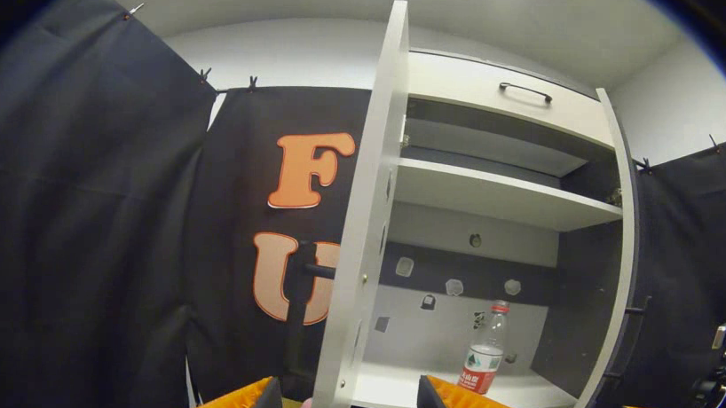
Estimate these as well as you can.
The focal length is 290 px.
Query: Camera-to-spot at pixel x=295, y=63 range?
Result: The depth is 106.8 cm.
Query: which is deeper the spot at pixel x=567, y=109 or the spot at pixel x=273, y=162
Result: Looks like the spot at pixel x=273, y=162.
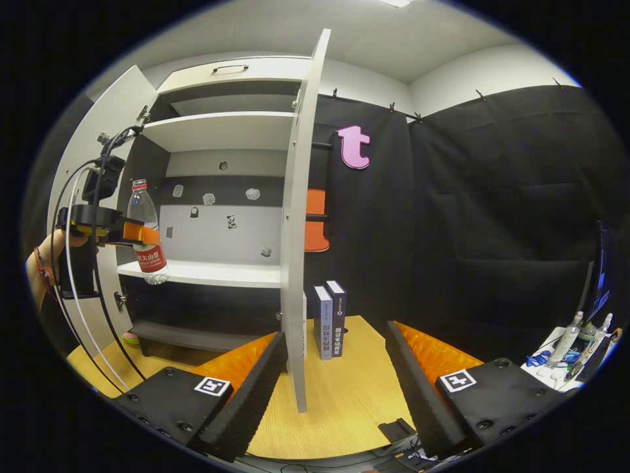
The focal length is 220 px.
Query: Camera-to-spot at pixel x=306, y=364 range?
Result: The depth is 60.5 cm.
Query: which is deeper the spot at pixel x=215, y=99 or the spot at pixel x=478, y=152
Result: Looks like the spot at pixel x=478, y=152.
